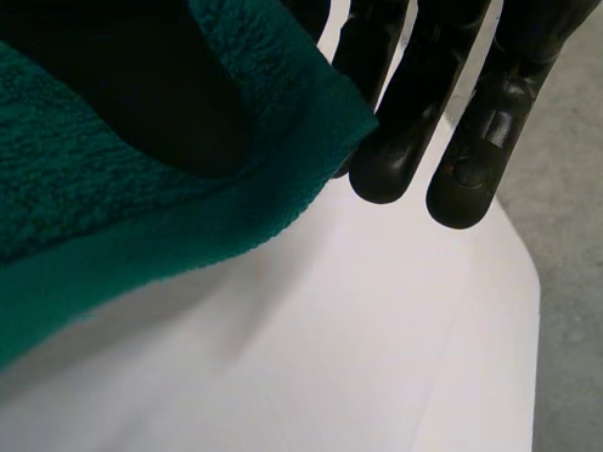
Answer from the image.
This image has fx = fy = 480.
Q: In this picture, how far from the camera is the spot at pixel 75,338?
A: about 15.1 cm
Q: At what distance from the camera does the spot at pixel 128,396 appear?
A: about 15.6 cm
Q: Depth to the spot at pixel 339,445, please.
A: about 21.9 cm
Q: what is distance between the spot at pixel 497,378 and the spot at pixel 535,238
A: about 28.2 cm
Q: Please tell me whether the spot at pixel 535,238 or the spot at pixel 497,378 is farther from the camera.
A: the spot at pixel 535,238
Q: If I'm looking through this camera, how far away is the spot at pixel 210,301?
A: about 19.7 cm
